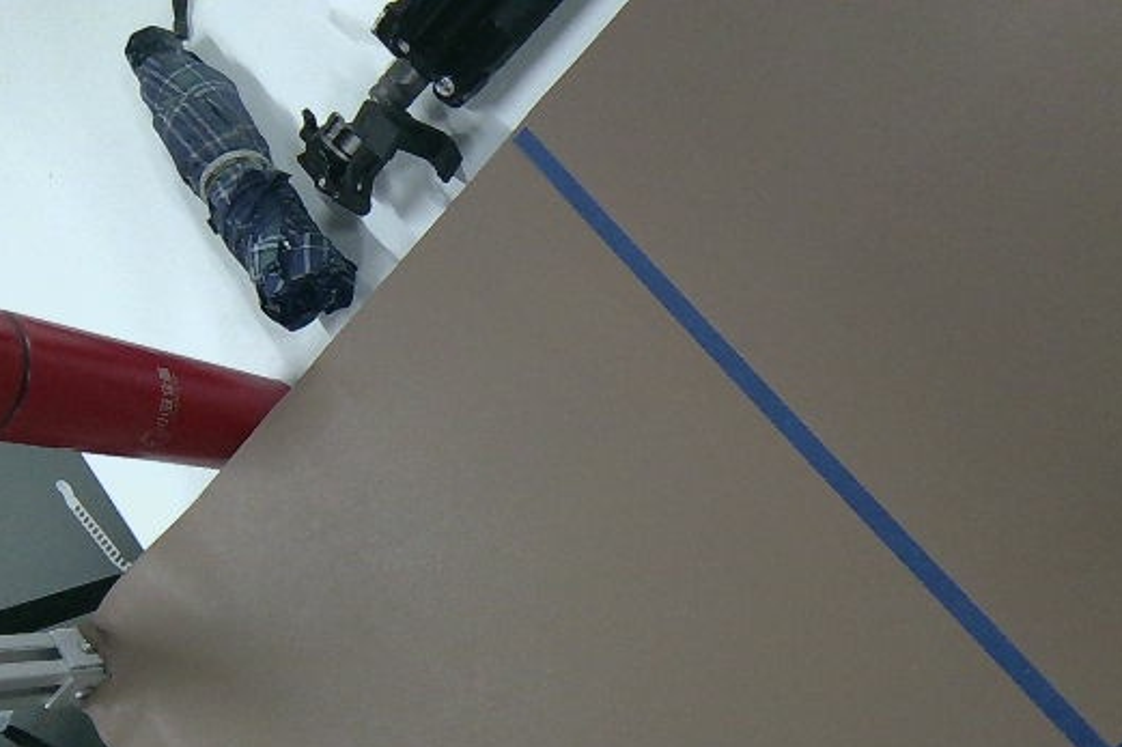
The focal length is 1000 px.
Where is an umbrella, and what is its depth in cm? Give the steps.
Location: (304, 276)
Opposite edges: (198, 197), (268, 151)
Size in pixels = √((268 - 198)² + (197 - 151)²) = 84 px
Physical size ≈ 5.2 cm
Depth = focal length · physical size / size in pixels = 1000 · 5.2 / 84 = 61.9 cm
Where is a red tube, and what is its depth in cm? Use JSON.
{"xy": [74, 390], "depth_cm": 49.3}
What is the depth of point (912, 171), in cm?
43.3
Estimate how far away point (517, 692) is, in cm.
48.3
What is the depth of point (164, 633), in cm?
55.4
